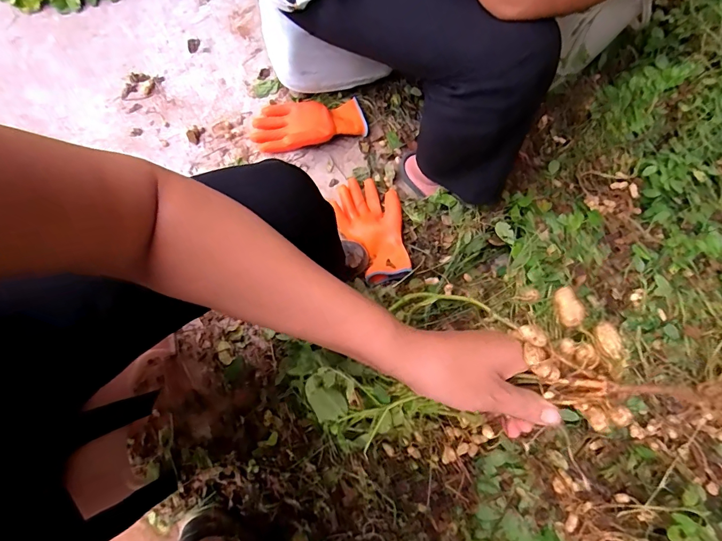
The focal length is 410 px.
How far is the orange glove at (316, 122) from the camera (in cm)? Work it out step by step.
Endpoints: (250, 134), (363, 115)
Actual span ≈ 25.1 cm
Apparent span = sqrt((363 - 250)^2 + (134 - 115)^2) = 115 px
Depth = focal length * actual span / apparent span = 410 * 25.1 / 115 = 89.5 cm
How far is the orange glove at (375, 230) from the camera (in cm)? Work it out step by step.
Endpoints: (353, 177), (382, 282)
Actual span ≈ 23.0 cm
Apparent span = sqrt((382 - 353)^2 + (282 - 177)^2) = 109 px
Depth = focal length * actual span / apparent span = 410 * 23.0 / 109 = 86.5 cm
